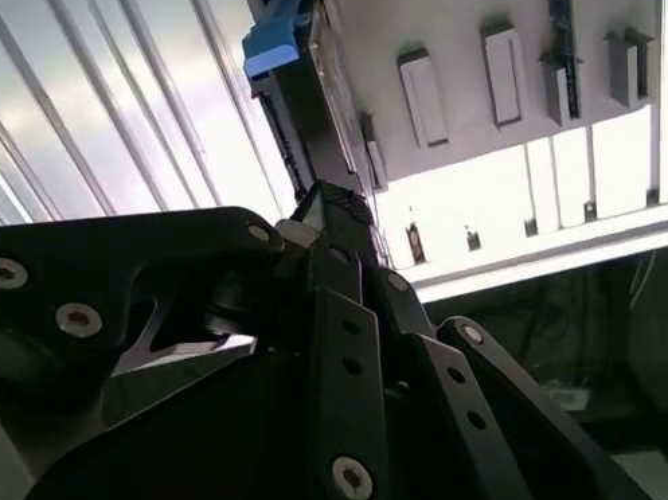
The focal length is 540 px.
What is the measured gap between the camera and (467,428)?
0.082 meters

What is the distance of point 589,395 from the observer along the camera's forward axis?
1.622m

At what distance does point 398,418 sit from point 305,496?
3.0 cm

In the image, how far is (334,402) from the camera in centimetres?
7.4

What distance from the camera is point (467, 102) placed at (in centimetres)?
32.1

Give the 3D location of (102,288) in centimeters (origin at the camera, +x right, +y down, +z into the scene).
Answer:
(-3.4, 0.6, 7.7)

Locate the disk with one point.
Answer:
(276, 46)

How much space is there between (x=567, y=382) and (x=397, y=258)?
55.54 inches

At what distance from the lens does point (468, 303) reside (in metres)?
1.427

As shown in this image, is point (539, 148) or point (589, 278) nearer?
point (539, 148)

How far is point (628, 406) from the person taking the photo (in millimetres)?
1629

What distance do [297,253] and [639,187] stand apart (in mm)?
325

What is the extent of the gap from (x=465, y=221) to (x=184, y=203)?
197 millimetres

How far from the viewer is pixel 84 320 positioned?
71 millimetres

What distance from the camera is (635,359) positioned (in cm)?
154.7

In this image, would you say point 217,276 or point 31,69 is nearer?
point 217,276

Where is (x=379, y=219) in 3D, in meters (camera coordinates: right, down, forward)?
(0.032, -0.021, 0.378)
